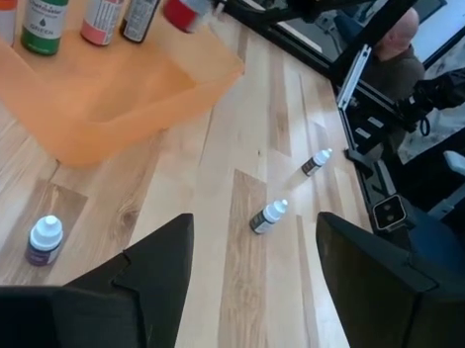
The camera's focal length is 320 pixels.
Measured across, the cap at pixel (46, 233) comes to 0.7 inches.
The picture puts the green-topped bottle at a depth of 11.6 inches.
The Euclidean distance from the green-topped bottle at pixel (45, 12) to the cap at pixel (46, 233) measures 8.7 inches.
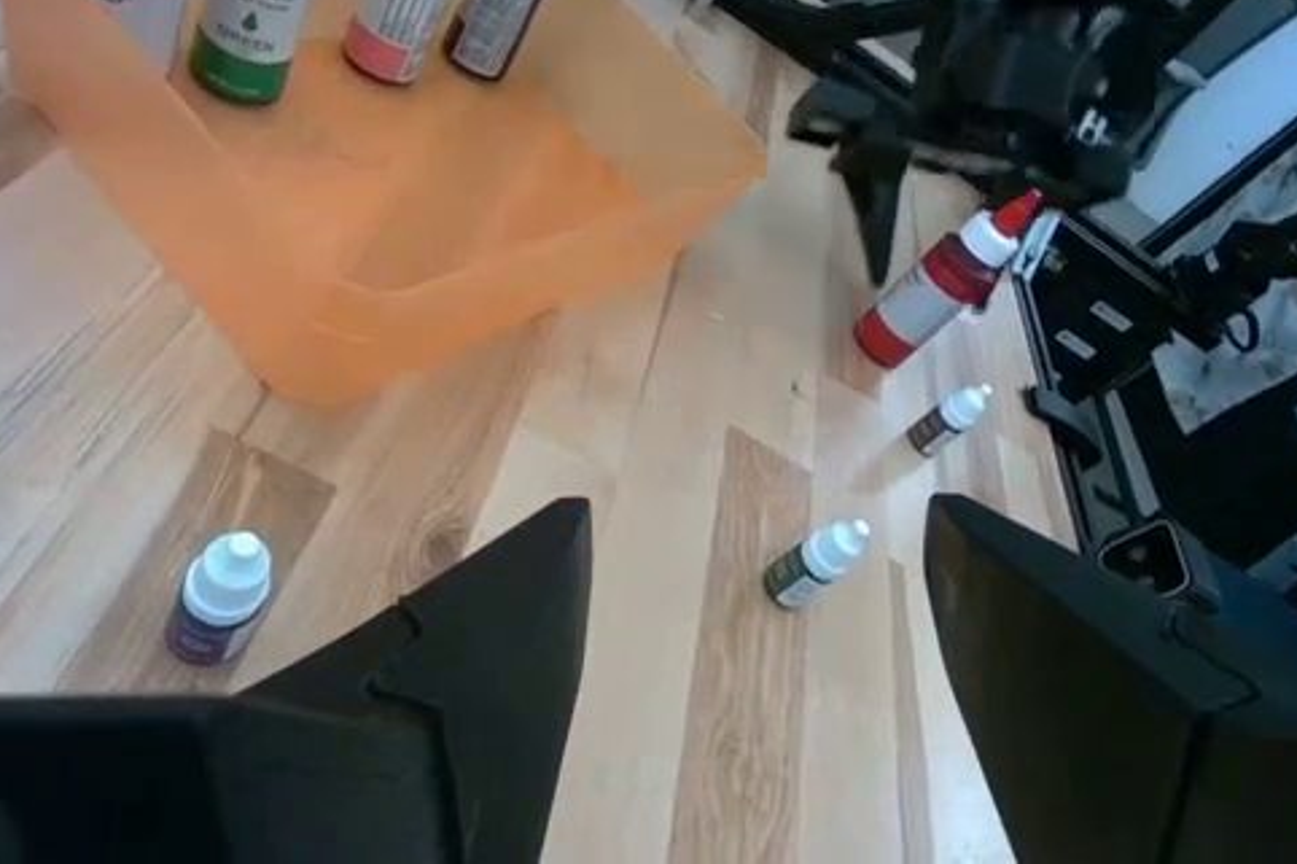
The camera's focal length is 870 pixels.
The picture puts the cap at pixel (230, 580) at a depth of 7.8 inches.
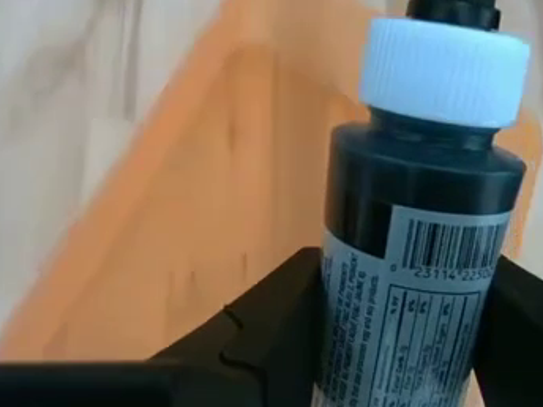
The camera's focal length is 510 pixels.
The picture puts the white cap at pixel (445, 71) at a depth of 3.1 inches.
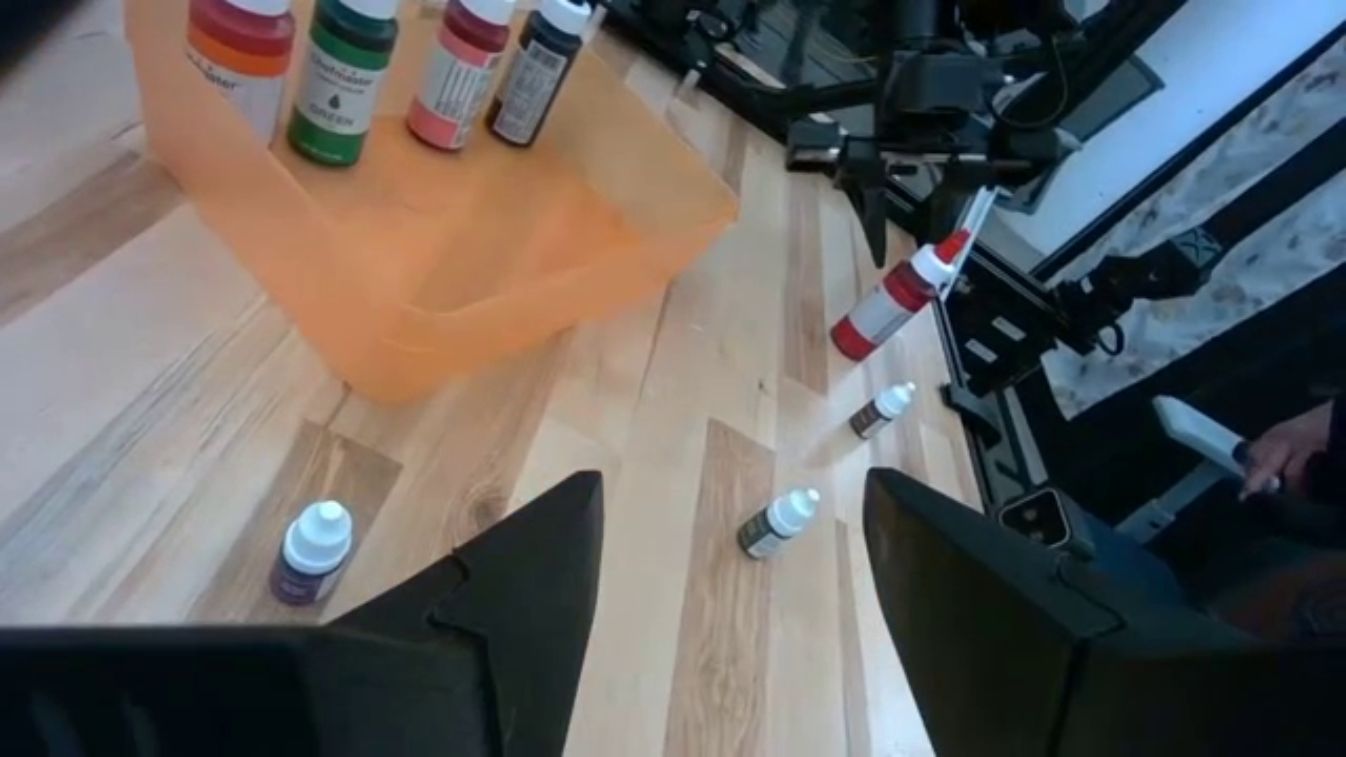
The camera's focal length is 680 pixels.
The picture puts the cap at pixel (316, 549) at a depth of 7.8 inches.
